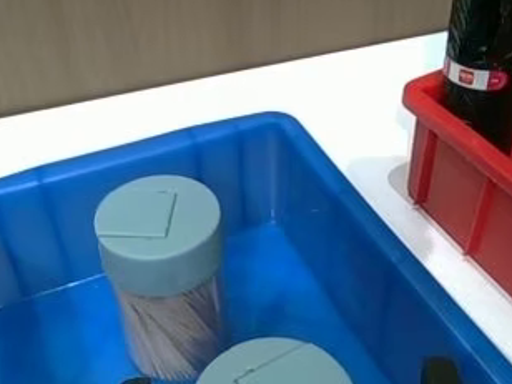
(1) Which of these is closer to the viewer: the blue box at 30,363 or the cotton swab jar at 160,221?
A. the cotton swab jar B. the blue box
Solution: A. the cotton swab jar
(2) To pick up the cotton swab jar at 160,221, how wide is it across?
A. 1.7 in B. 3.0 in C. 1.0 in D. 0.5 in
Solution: A. 1.7 in
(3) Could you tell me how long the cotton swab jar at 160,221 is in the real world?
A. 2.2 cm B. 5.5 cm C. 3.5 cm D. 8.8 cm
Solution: D. 8.8 cm
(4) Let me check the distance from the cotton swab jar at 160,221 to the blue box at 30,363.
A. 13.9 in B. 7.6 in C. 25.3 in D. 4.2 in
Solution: D. 4.2 in
